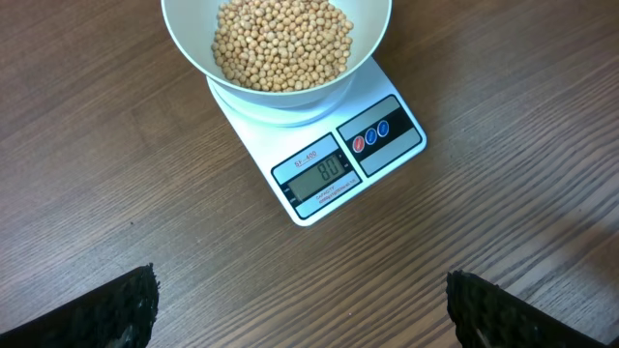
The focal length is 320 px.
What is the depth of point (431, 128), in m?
0.323
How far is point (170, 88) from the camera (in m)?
0.318
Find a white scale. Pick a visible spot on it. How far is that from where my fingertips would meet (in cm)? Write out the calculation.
Where the fingertips would meet: at (307, 285), depth ≈ 9.5 cm
White scale: at (355, 136), depth ≈ 29.5 cm
Forward = object depth - fingertip depth = 29.5 - 9.5 = 20.0 cm
Right of the fingertips ≈ 4.3 cm
Down from the fingertips ≈ -6.9 cm
Straight-line distance = √(forward² + right² + down²) = √(20.0² + 4.3² + (-6.9)²) = 21.6 cm
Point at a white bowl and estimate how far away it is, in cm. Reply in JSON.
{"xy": [190, 14], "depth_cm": 24.3}
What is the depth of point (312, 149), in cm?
29.0
